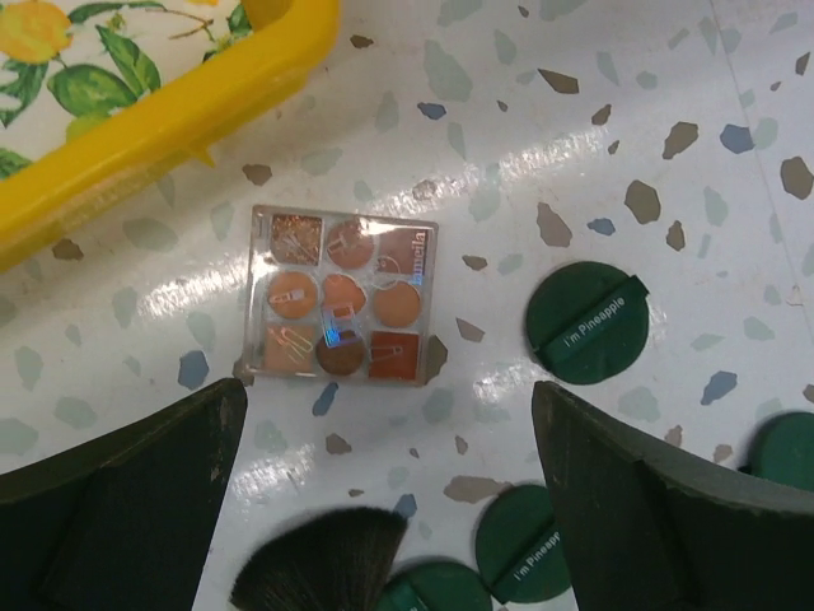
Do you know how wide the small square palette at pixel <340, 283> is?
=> 7.1cm
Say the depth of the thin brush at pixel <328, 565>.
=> 19.6cm
